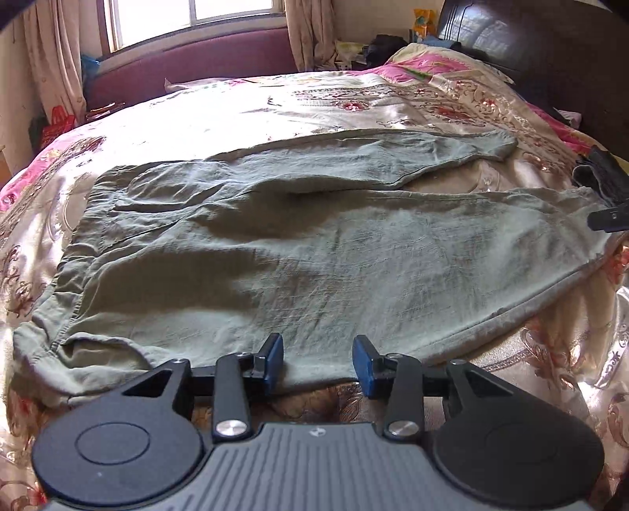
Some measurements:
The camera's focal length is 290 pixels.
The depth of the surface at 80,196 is 341 mm.
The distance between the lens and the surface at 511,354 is 162 mm.
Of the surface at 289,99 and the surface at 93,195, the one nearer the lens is the surface at 93,195.
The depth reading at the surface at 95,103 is 1449 mm.
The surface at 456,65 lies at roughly 759 mm from the camera.
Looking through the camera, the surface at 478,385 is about 79 mm away.
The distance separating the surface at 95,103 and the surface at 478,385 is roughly 2562 mm.
